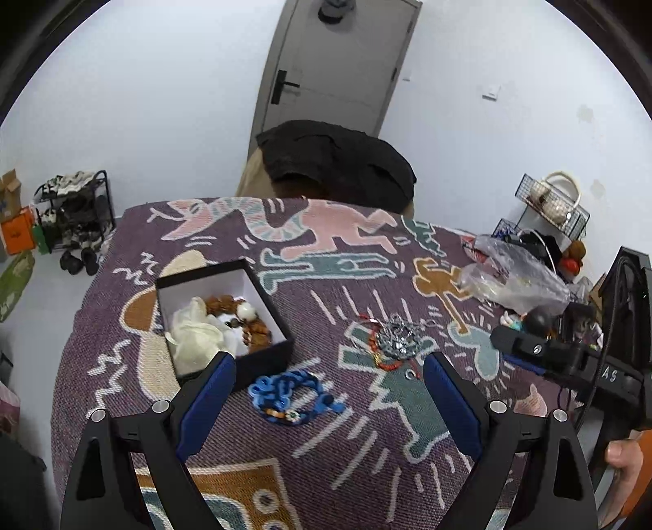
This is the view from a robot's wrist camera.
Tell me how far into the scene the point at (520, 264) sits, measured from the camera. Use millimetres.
Somewhere near 446 mm.
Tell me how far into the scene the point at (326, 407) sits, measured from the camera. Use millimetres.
Somewhere near 220 mm.
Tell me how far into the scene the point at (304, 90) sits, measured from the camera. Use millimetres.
Somewhere near 1215 mm.
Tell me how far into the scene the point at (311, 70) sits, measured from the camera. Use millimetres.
Somewhere near 1128 mm.
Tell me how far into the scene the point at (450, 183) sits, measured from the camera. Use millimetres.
Somewhere near 1080 mm.
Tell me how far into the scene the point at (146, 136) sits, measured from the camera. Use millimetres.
Somewhere near 1039 mm.
